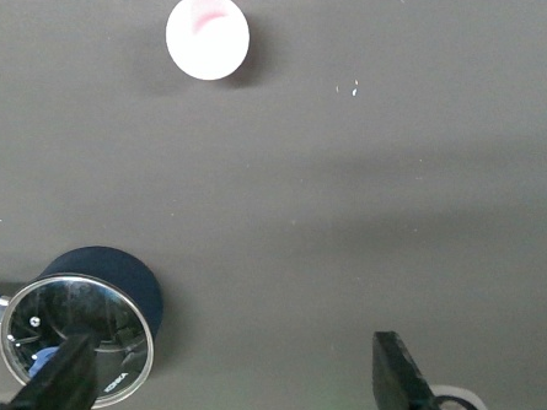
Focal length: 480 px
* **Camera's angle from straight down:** 20°
